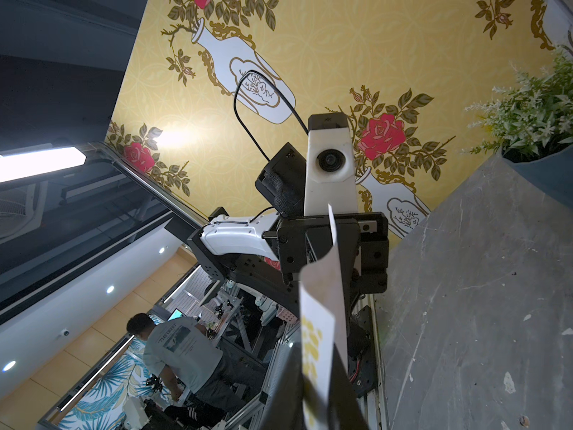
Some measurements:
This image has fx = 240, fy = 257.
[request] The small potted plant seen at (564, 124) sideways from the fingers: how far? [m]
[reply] 0.266 m right
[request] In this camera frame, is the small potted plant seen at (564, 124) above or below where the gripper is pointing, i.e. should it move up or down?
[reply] Up
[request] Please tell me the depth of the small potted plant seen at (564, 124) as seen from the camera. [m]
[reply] Approx. 0.253 m
